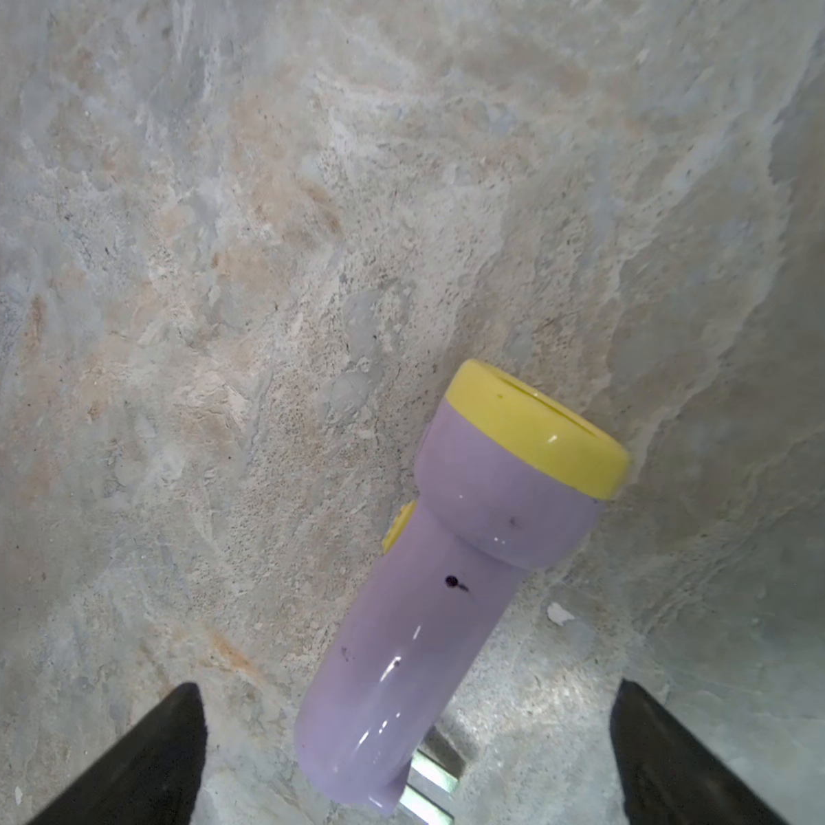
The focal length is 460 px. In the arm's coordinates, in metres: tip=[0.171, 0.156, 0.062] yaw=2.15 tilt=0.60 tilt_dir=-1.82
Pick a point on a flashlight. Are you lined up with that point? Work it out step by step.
Flashlight: at (447, 585)
Going straight down, the gripper lands at: (439, 657)
Error right in the image ~ 0.002 m
Error up in the image ~ 0.017 m
Image right, in the arm's axes = (cos(yaw), sin(yaw)) = (cos(2.15), sin(2.15)) = (-0.547, 0.837)
Image up, in the arm's axes = (-sin(yaw), cos(yaw)) = (-0.837, -0.547)
Move = error right * image right + error up * image up = 0.002 * (-0.547, 0.837) + 0.017 * (-0.837, -0.547) = (-0.015, -0.008) m
Target = tip + move = (0.171, 0.156) + (-0.015, -0.008) = (0.156, 0.148) m
Length of the move = sqrt((-0.015)**2 + (-0.008)**2) = 0.017 m
Lined up (within 0.02 m)? 0.017 < 0.02, so yes
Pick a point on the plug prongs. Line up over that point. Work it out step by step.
Plug prongs: at (436, 775)
Going straight down, the gripper lands at: (439, 657)
Error right in the image ~ -0.013 m
Error up in the image ~ -0.055 m
Image right, in the arm's axes = (cos(yaw), sin(yaw)) = (cos(2.15), sin(2.15)) = (-0.547, 0.837)
Image up, in the arm's axes = (-sin(yaw), cos(yaw)) = (-0.837, -0.547)
Move = error right * image right + error up * image up = -0.013 * (-0.547, 0.837) + (-0.055) * (-0.837, -0.547) = (0.053, 0.019) m
Target = tip + move = (0.171, 0.156) + (0.053, 0.019) = (0.224, 0.175) m
Length of the move = sqrt(0.053**2 + 0.019**2) = 0.056 m
Lined up to begin with (within 0.02 m)? 0.056 >= 0.02, so no
